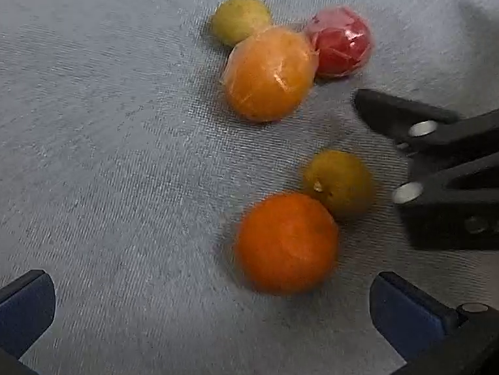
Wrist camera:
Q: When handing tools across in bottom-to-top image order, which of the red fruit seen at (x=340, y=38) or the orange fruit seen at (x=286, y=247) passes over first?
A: the orange fruit
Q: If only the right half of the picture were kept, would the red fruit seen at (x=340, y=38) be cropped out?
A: no
